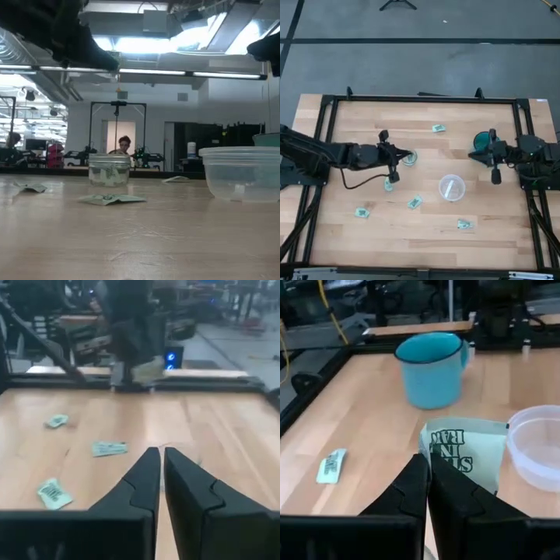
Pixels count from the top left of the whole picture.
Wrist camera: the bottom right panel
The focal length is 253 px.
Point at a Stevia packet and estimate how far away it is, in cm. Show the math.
Pixel: (465, 453)
Edge pixels: (419, 445), (501, 458)
Span in the image = √((501 − 419)² + (458 − 445)²) = 83 px
Physical span ≈ 3.6 cm
Depth = focal length × physical span ÷ span in the image = 253 × 3.6 ÷ 83 = 11.0 cm
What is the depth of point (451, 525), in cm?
6.8
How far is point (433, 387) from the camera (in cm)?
39.9
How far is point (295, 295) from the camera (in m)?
1.858
